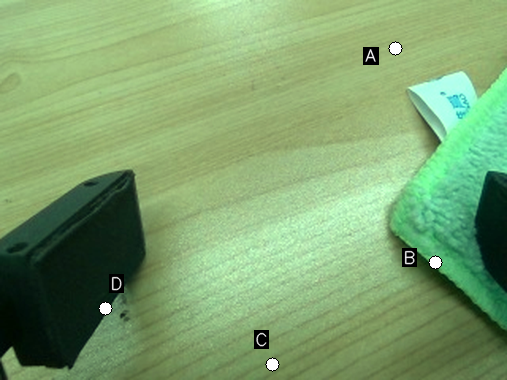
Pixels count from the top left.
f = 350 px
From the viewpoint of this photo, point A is 0.12 metres away.
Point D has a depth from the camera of 0.07 metres.
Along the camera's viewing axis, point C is 0.09 metres out.
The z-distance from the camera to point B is 0.08 metres.
